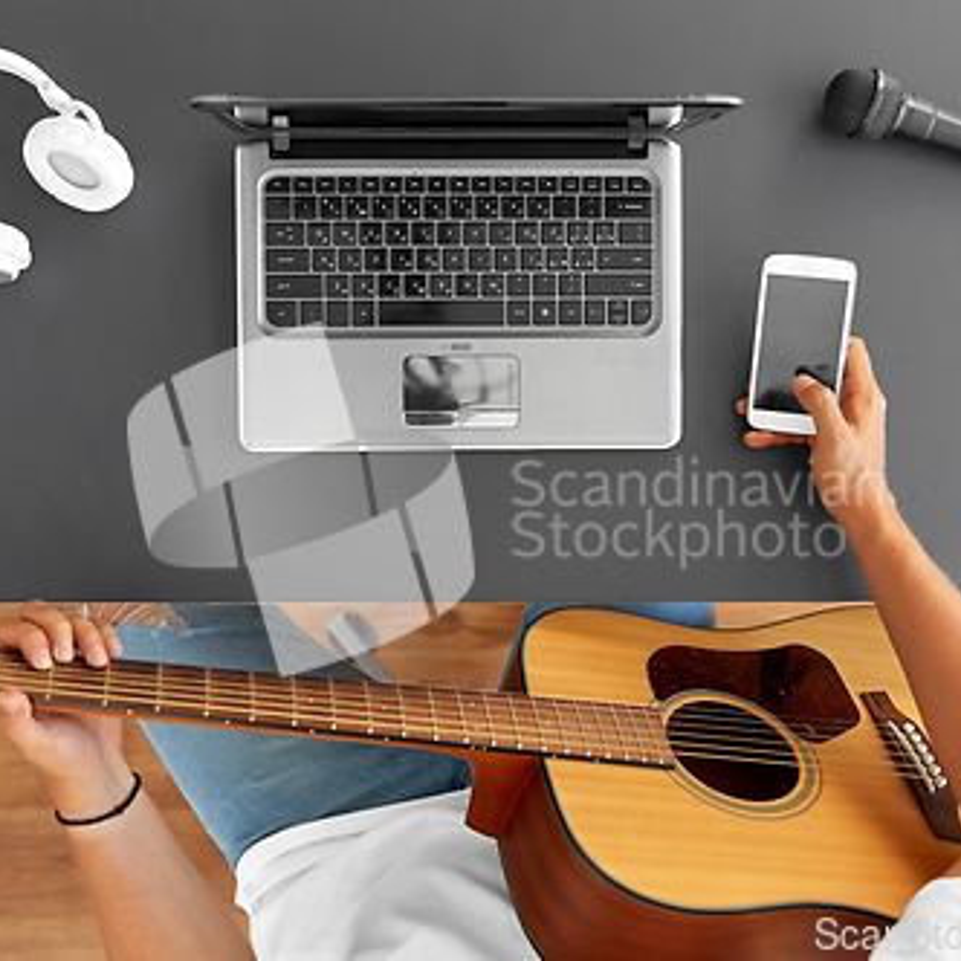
**Question:** how wide the laptop is (meters)? Answer in JSON.
**Answer:** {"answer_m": 0.317}

**Question:** Need the silver laptop lid's length. [meters] Answer in JSON.
**Answer:** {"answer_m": 0.383}

**Question:** How long is the laptop keyboard at its longest point (meters)? Answer in JSON.
**Answer:** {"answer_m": 0.285}

**Question:** What's the distance from my viewpoint to the laptop keyboard (meters)? Answer in JSON.
**Answer:** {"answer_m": 0.656}

